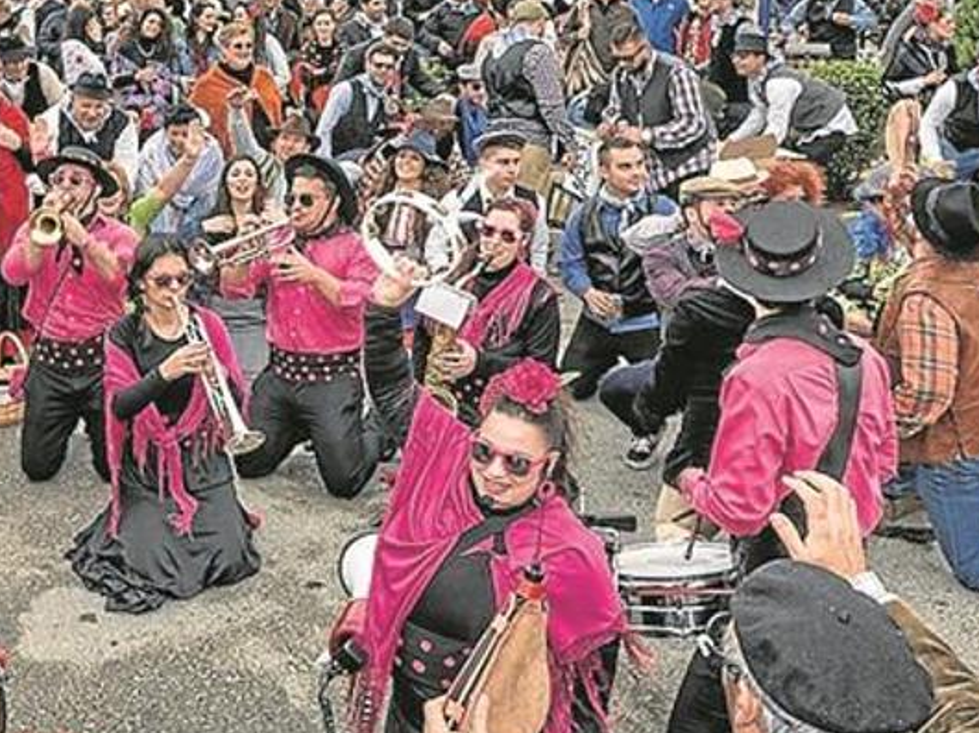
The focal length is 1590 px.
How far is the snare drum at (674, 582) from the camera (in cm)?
428.5
